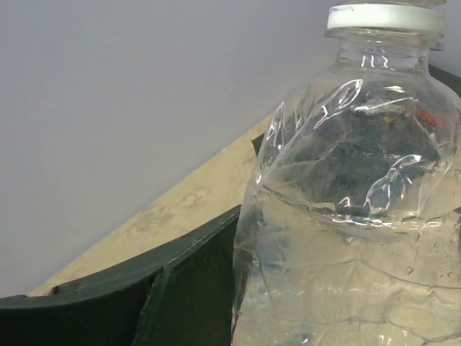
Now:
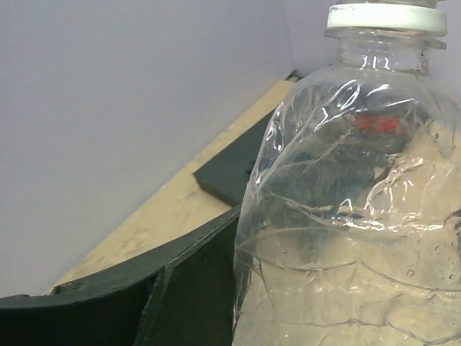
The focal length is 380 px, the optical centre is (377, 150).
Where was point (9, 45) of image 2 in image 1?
[110, 1]
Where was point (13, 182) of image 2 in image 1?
[99, 127]
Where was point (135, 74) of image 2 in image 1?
[212, 39]
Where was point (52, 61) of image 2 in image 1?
[142, 20]
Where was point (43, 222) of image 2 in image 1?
[118, 167]
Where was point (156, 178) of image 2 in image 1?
[218, 141]
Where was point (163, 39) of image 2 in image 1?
[240, 8]
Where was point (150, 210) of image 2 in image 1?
[209, 170]
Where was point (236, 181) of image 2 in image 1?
hidden
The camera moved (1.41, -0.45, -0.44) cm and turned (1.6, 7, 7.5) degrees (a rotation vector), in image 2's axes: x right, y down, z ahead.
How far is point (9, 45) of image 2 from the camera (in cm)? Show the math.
Same point in image 1: (110, 1)
Lens distortion: small
Without the rotation = (110, 1) rotated by (-1.6, -7, -7.5) degrees = (18, 41)
Disparity in x = 18 - 9 = 9 px, too small to triangulate
Estimated depth ~ 48.3 cm
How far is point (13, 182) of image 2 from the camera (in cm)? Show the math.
Same point in image 1: (99, 127)
Lens distortion: small
Without the rotation = (99, 127) rotated by (-1.6, -7, -7.5) degrees = (20, 179)
Disparity in x = 20 - 13 = 7 px, too small to triangulate
Estimated depth ~ 52.6 cm
